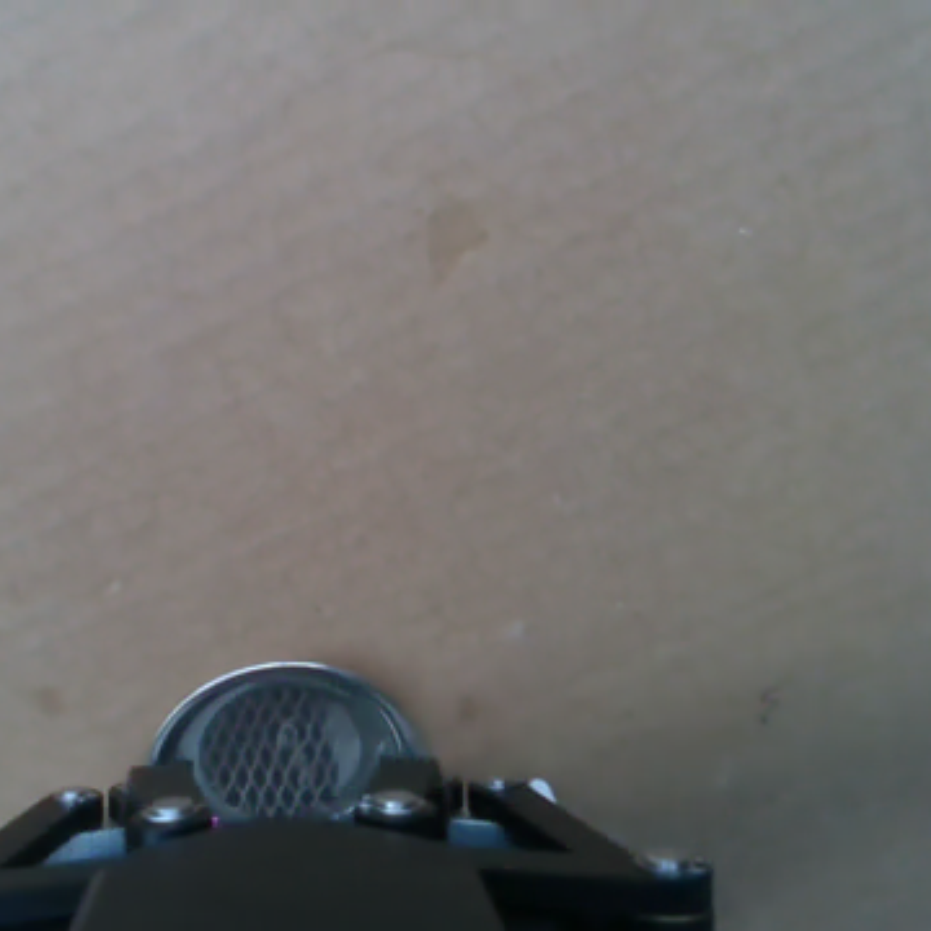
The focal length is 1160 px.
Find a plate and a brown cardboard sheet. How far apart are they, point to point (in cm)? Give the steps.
Plate: pixel (278, 738), depth: about 24.1 cm
Brown cardboard sheet: pixel (244, 363), depth: about 22.8 cm
Offset across the image: about 7.7 cm
Depth offset = 24.1 - 22.8 = 1.3 cm
Distance = sqrt(offset across the image^2 + depth offset^2) = sqrt(7.7^2 + 1.3^2) = 7.8 cm
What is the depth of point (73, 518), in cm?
23.9
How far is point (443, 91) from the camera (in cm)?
21.0
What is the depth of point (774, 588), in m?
0.26
